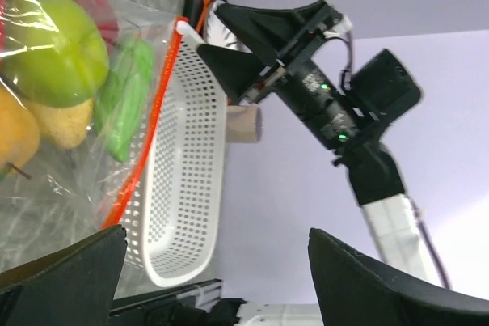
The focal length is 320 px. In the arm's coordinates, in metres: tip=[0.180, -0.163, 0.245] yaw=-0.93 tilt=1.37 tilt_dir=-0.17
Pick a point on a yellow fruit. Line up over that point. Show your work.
Yellow fruit: at (5, 129)
Spot straight below the gripper: left of the picture
Error right in the picture ≈ 0.023 m
Error up in the picture ≈ 0.051 m
Picture right, in the arm's axes = (cos(yaw), sin(yaw)) = (cos(-0.93), sin(-0.93)) = (0.598, -0.802)
Picture up, in the arm's axes = (-sin(yaw), cos(yaw)) = (0.802, 0.598)
Move = error right × picture right + error up × picture up = 0.023 × (0.598, -0.802) + 0.051 × (0.802, 0.598) = (0.055, 0.012) m
Target = tip + move = (0.180, -0.163) + (0.055, 0.012) = (0.235, -0.151) m
Length of the move = √(0.055² + 0.012²) = 0.056 m
Already lined up (within 0.02 m)? 0.056 ≥ 0.02, so no
